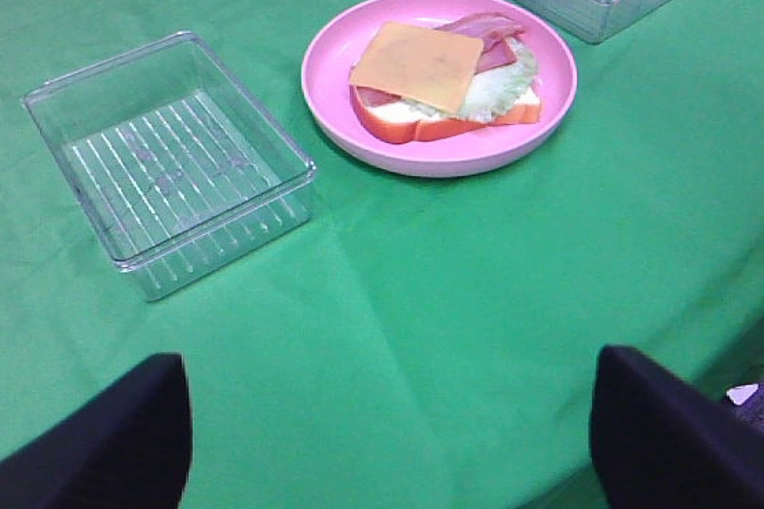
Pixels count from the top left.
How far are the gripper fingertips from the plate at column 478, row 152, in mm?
389mm.

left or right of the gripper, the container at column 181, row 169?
Left.

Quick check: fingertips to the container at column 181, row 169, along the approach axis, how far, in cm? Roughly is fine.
38cm.

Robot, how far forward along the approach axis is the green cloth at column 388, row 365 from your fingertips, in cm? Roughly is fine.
24cm.

